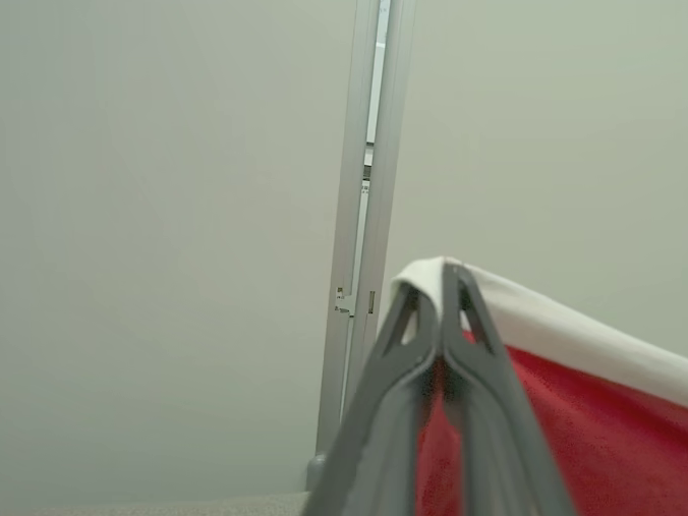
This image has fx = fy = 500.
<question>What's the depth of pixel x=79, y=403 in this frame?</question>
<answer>approx. 72.7cm</answer>
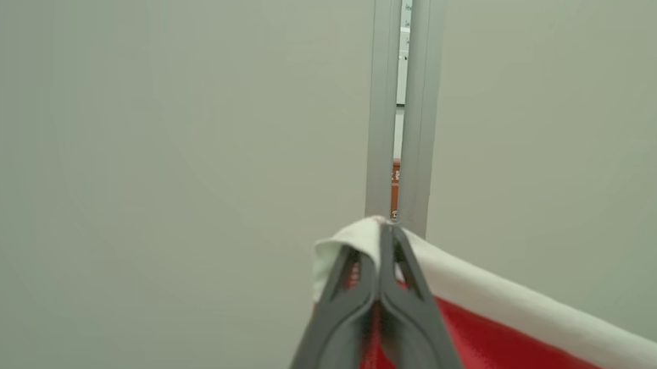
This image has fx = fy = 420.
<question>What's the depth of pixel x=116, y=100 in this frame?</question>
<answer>approx. 44.3cm</answer>
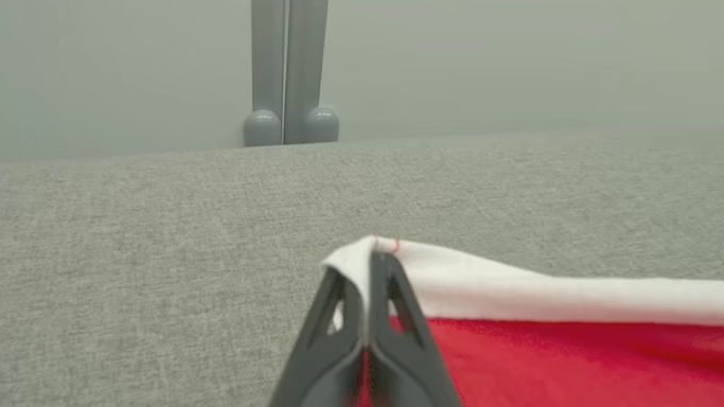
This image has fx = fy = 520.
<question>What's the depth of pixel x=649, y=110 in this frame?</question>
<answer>approx. 73.5cm</answer>
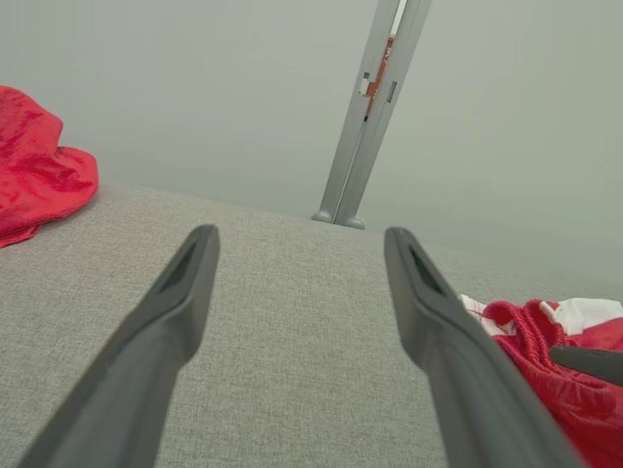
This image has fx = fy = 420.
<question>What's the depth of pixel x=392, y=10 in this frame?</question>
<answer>approx. 63.6cm</answer>
